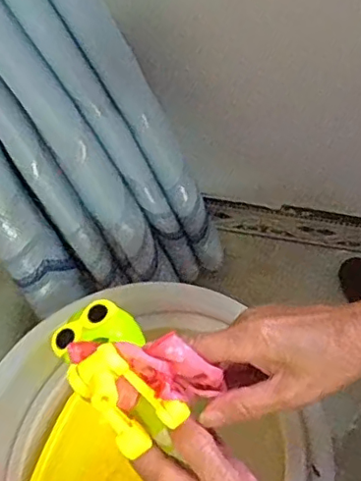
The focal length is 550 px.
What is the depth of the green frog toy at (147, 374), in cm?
31.7
